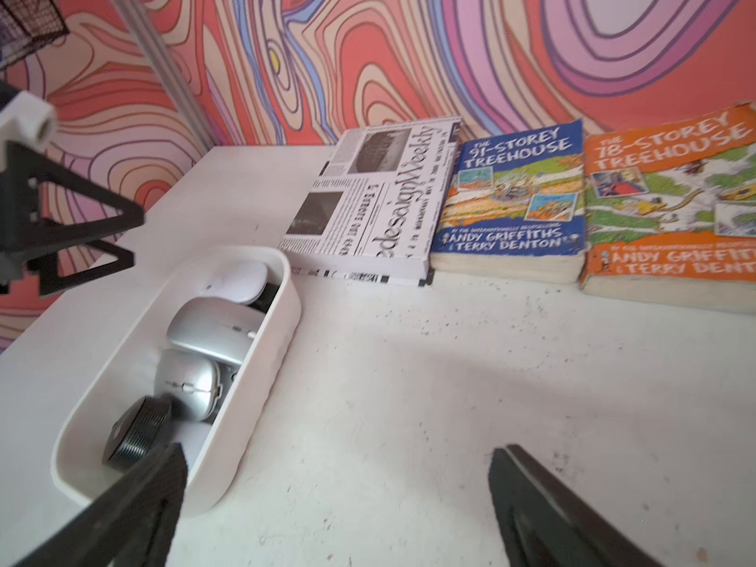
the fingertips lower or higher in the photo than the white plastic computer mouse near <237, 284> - Lower.
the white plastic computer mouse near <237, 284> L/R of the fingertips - Left.
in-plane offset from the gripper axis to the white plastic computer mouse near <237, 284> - Left: 12.2 cm, down: 7.4 cm.
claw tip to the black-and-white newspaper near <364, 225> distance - 29.1 cm.
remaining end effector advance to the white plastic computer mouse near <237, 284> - 25.7 cm.
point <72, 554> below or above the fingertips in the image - Below.
